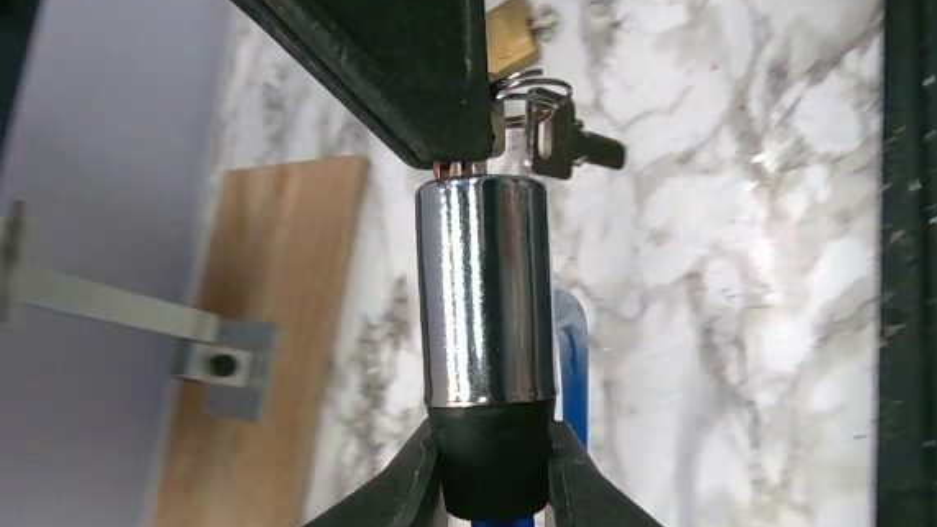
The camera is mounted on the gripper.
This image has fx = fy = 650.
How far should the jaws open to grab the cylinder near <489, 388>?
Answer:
0.023 m.
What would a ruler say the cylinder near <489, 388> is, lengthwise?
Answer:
0.059 m.
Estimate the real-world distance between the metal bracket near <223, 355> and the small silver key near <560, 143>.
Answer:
0.557 m.
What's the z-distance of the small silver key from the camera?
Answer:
0.138 m.
